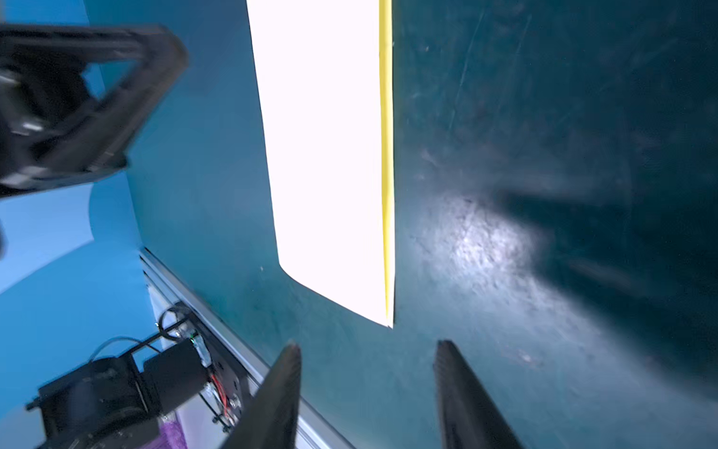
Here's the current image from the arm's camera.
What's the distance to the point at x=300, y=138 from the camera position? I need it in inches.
Around 6.9 inches
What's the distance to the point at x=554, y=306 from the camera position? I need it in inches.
Around 4.3 inches
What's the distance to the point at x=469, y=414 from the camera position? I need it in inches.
Around 2.8 inches
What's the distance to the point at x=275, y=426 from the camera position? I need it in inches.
Around 3.1 inches
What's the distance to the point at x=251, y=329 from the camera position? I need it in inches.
Around 12.1 inches
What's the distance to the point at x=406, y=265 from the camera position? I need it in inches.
Around 5.9 inches
